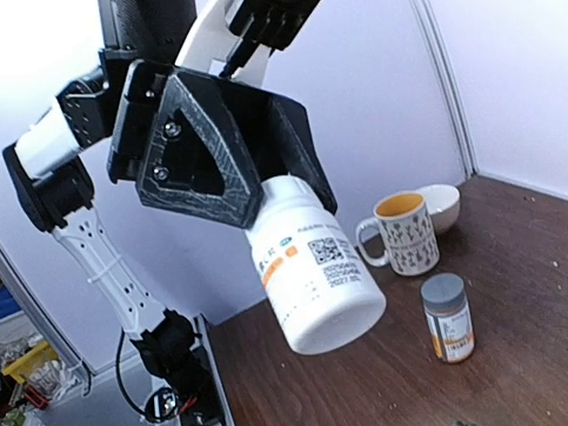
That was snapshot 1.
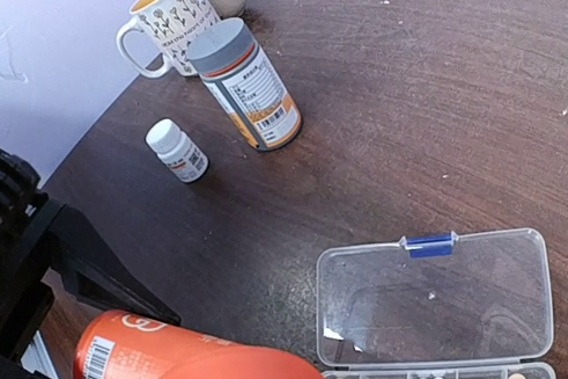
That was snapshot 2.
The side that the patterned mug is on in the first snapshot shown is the right.
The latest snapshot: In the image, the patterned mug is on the left.
